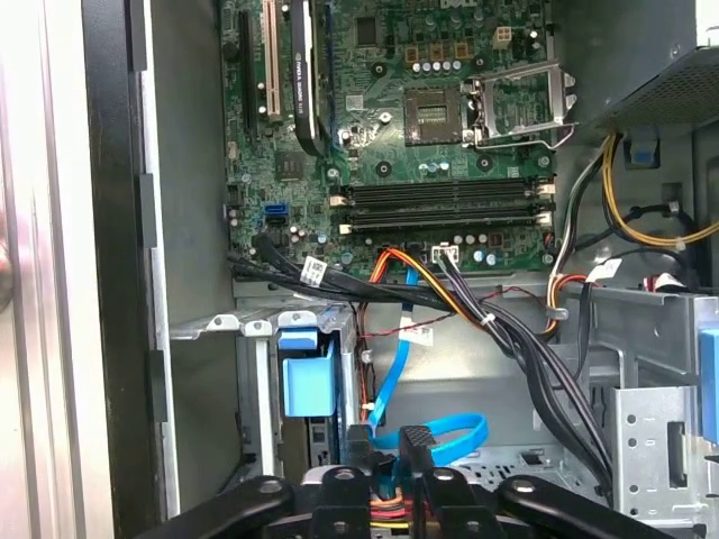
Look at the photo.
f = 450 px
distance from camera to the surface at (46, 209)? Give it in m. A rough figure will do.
0.37 m
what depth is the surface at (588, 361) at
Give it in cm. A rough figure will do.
27 cm
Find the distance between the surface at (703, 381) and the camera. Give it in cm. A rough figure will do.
18 cm
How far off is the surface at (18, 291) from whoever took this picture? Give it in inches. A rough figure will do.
15 in
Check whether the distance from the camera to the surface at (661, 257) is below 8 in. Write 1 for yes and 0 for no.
0
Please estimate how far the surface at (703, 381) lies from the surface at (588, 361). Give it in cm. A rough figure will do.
9 cm
